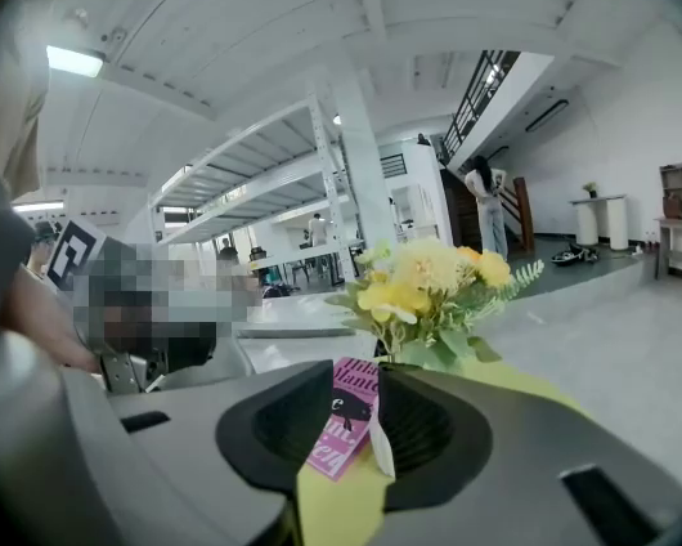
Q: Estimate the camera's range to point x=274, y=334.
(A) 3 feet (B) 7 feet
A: B
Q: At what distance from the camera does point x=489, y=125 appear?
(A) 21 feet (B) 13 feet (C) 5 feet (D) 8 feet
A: D
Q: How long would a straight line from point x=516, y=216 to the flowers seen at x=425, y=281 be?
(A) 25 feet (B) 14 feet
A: B
